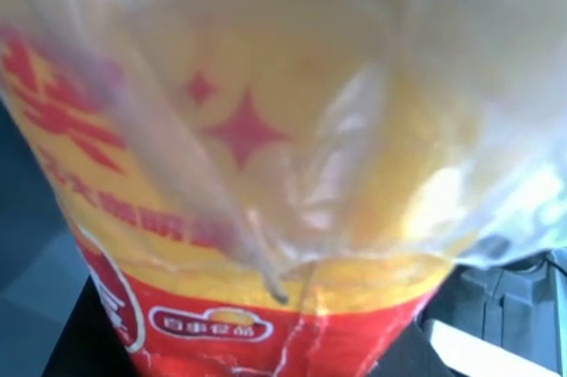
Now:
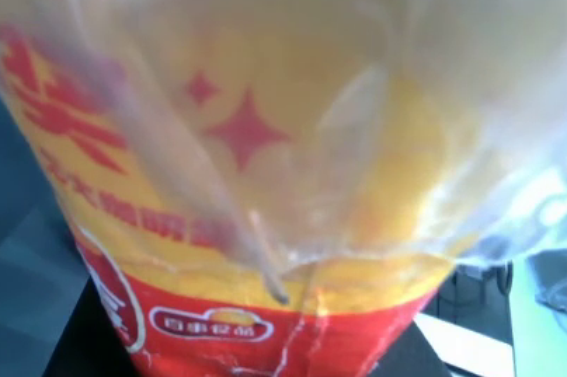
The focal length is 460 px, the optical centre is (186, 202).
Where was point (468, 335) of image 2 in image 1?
[514, 361]
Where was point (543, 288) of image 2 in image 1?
out of view
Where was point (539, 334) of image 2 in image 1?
out of view
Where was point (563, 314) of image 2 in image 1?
out of view
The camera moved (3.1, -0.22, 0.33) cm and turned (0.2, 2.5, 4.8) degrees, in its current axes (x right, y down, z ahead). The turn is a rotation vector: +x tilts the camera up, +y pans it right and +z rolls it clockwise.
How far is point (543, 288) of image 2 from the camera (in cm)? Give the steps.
Match in image 1: out of view, so can't triangulate
Depth ≈ 129.0 cm
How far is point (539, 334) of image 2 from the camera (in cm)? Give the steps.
Match in image 1: out of view, so can't triangulate
Depth ≈ 115.5 cm
